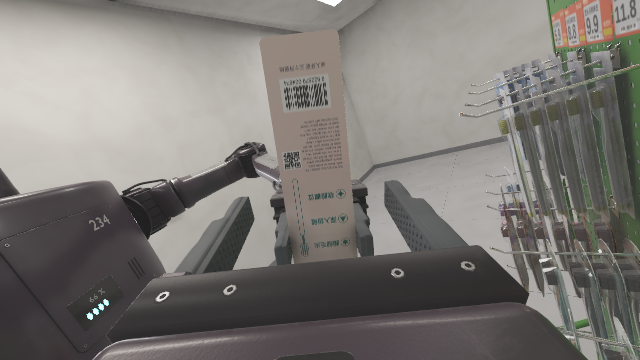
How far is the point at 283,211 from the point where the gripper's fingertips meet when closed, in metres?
0.090

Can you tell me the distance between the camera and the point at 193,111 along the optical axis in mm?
2142

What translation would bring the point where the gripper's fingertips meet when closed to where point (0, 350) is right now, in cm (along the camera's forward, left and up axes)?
(5.2, 30.5, -14.9)

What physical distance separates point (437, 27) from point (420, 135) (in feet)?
5.517

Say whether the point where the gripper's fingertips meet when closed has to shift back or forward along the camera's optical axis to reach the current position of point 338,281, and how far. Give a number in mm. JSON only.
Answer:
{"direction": "back", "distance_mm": 97}

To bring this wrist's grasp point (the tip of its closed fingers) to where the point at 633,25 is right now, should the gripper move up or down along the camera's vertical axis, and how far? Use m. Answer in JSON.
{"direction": "up", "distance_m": 0.185}

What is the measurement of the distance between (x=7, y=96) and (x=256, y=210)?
1.835 metres

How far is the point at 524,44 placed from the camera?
3.016 m

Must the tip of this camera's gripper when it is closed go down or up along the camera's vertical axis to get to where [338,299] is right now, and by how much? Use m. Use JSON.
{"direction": "down", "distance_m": 0.017}

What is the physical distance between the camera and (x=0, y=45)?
1.340 meters

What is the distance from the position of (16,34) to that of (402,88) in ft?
14.241

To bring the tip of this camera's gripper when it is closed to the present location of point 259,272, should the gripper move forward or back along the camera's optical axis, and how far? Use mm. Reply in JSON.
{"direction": "back", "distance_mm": 90}

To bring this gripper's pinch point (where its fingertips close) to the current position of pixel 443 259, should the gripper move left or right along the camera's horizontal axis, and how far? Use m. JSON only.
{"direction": "right", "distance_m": 0.040}

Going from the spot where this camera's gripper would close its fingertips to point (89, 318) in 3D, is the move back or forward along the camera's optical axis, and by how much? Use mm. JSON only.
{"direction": "forward", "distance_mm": 120}

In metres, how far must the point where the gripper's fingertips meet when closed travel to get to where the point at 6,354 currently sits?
0.344

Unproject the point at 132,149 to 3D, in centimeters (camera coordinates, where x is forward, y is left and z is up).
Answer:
(174.1, 145.6, 23.7)

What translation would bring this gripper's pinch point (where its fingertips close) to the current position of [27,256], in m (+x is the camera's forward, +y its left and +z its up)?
(0.088, 0.326, -0.071)

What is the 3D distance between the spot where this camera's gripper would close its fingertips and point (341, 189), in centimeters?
2.8

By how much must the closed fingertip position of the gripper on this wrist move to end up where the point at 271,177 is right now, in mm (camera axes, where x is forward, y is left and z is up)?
(336, 106, 21)

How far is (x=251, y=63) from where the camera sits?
9.099ft
